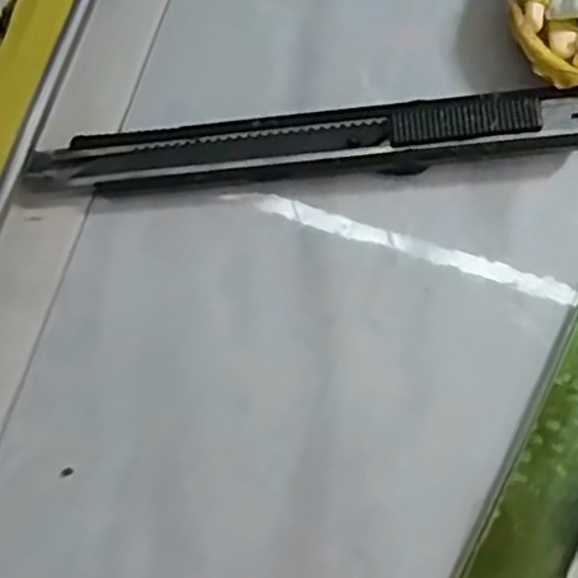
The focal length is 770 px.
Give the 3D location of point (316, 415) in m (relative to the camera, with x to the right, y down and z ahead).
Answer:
(0.007, 0.029, 0.184)

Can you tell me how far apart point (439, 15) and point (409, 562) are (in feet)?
0.43

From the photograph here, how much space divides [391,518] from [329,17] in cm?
12.4

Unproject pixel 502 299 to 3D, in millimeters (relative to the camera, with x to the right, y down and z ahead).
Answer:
(51, 2, 180)

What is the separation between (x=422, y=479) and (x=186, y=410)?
0.188 ft

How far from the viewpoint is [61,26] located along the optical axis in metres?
0.18

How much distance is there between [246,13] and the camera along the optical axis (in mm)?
196

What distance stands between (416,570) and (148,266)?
95 millimetres

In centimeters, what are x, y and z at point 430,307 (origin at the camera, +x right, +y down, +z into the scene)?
(3.4, 0.4, 18.2)

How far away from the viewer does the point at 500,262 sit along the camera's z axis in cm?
18.1

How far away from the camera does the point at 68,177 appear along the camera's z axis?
0.20 metres

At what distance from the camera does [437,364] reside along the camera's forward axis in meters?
0.18

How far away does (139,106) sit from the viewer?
20.0 centimetres

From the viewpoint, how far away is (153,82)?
200 mm

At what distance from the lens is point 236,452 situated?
7.34 inches

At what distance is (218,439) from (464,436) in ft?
0.19

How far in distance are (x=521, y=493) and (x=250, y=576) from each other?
0.06 metres

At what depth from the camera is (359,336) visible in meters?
0.18
